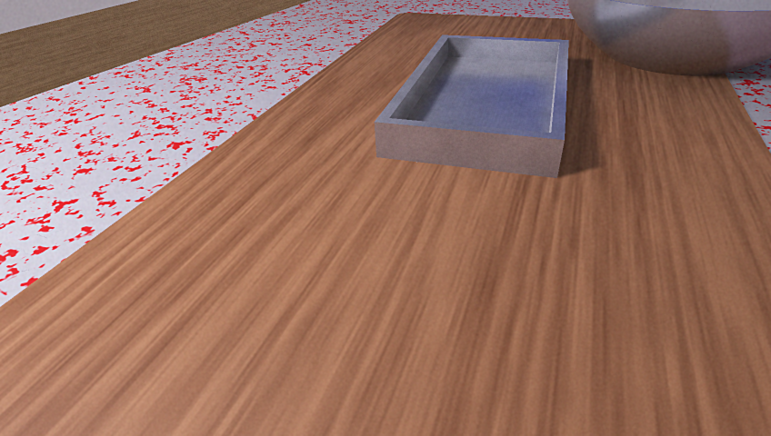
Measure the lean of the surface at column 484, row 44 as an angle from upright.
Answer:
roughly 0°
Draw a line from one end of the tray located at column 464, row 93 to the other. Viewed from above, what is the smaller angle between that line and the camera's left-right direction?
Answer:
roughly 72°
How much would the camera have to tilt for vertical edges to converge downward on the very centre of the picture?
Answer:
roughly 54°
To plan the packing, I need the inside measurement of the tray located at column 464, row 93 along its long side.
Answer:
roughly 17.3 cm
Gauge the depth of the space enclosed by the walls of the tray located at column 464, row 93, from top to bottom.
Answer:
roughly 1.7 cm
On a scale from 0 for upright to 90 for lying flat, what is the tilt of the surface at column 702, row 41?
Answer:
roughly 29°
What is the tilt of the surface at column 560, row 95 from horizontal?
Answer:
roughly 0°
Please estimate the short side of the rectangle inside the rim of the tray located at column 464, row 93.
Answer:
roughly 9.2 cm
